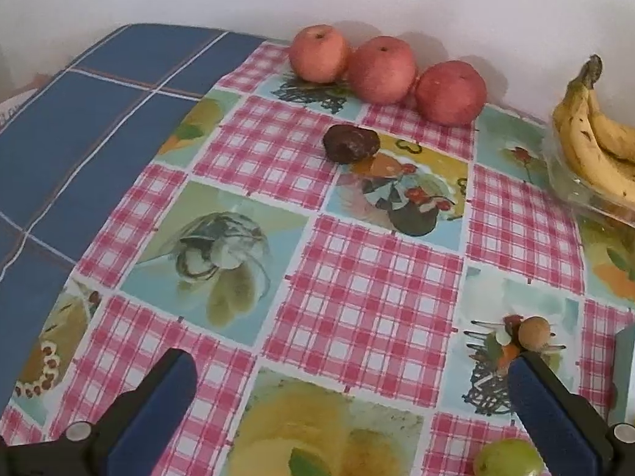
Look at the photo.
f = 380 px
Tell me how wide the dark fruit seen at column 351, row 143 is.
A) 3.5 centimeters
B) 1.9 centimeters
A
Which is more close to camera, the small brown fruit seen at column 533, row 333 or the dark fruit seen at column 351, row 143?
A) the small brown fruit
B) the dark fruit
A
